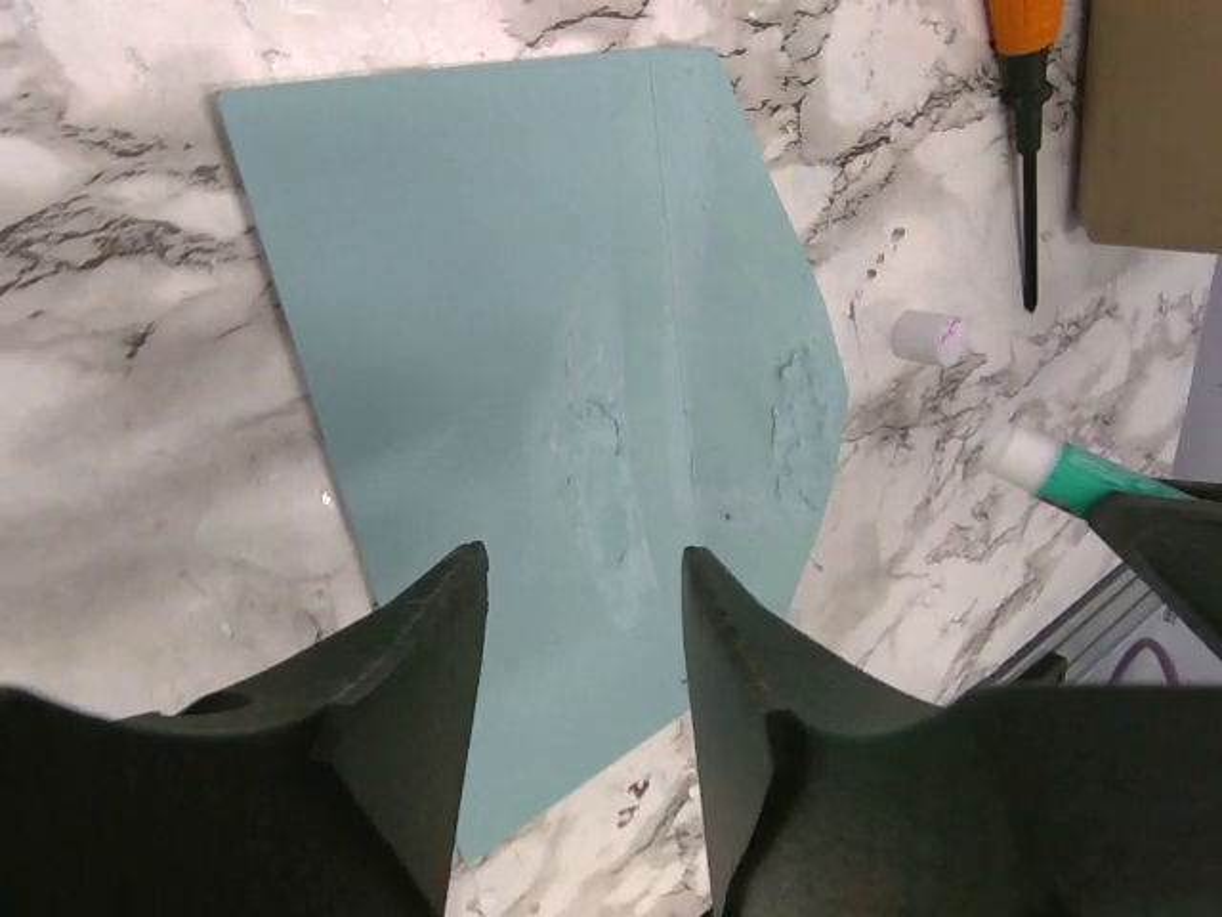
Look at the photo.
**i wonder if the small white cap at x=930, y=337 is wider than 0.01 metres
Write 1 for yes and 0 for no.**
1

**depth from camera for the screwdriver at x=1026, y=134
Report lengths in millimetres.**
about 307 millimetres

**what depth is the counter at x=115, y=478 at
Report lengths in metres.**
about 0.152 metres

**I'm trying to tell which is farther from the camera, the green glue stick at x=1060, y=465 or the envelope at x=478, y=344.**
the green glue stick

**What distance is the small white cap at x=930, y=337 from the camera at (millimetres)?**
about 290 millimetres

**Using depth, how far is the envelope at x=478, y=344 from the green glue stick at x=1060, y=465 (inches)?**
about 6.8 inches

